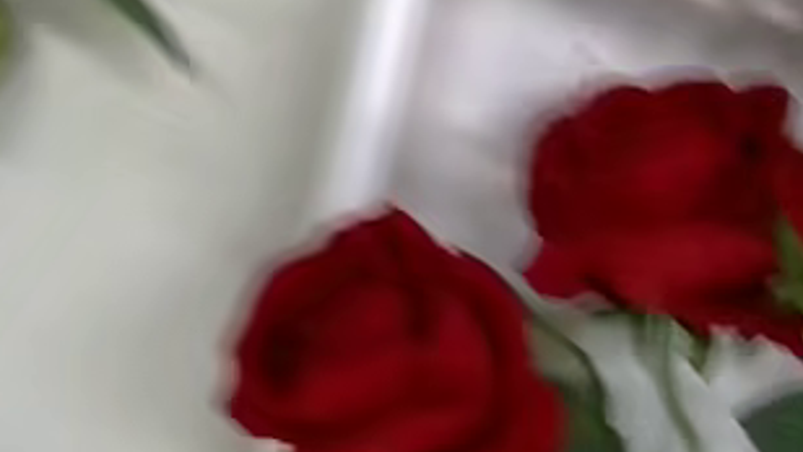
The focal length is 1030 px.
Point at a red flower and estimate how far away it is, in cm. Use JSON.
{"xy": [684, 203], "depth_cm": 27.4}
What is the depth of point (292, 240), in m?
0.34
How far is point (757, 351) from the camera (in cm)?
34.5
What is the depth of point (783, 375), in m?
0.35
